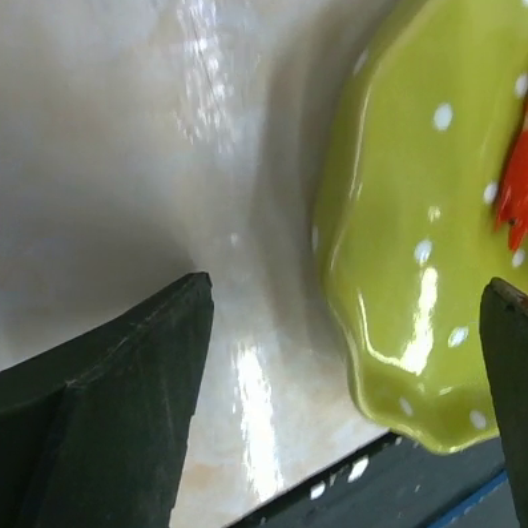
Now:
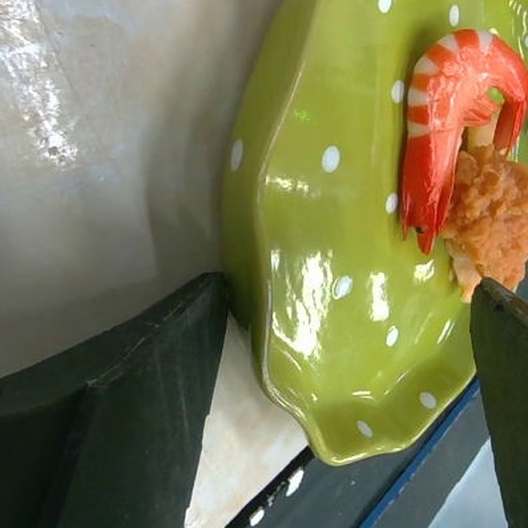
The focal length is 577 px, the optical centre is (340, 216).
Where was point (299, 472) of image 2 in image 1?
[364, 461]
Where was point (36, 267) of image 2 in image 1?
[161, 222]
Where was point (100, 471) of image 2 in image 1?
on the gripper
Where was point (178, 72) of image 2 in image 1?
[298, 77]
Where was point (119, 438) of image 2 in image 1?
on the gripper
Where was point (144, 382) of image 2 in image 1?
on the gripper
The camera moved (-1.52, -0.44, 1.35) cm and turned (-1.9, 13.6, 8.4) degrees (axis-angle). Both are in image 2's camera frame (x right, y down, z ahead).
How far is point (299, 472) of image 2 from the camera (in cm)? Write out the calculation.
Same point in image 1: (364, 461)
Lens distortion: small
Corrected for the turn = (364, 461) rotated by (1.9, -13.6, -8.4) degrees = (261, 445)
Parallax in x = 261 - 299 = -38 px
Pixels from centre = 261 - 340 = -79 px
Depth = (focal length * move right - pixels from centre * move ahead) / parallax = (577 * (-1.52) - (-79) * 1.35) / (-38) = (-877.04 - (-106.65)) / (-38) = -770.39 / (-38) = 20.3 cm
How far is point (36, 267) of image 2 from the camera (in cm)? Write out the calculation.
Same point in image 1: (161, 222)
Lens distortion: small
Corrected for the turn = (161, 222) rotated by (1.9, -13.6, -8.4) degrees = (-2, 242)
Parallax in x = -2 - 36 = -38 px
Pixels from centre = -2 - 340 = -342 px
Depth = (focal length * move right - pixels from centre * move ahead) / parallax = (577 * (-1.52) - (-342) * 1.35) / (-38) = (-877.04 - (-461.7)) / (-38) = -415.34 / (-38) = 10.9 cm
